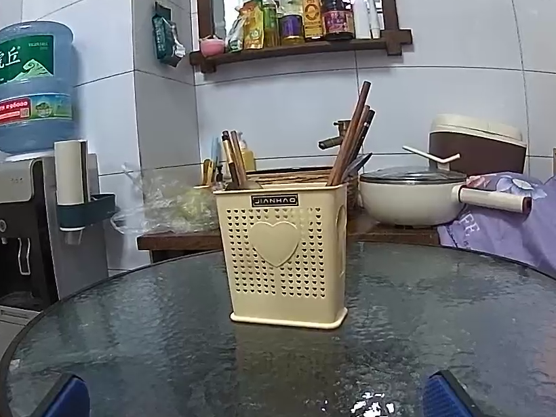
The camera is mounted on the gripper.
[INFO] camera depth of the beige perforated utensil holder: 0.449 m
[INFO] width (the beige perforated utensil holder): 0.137 m
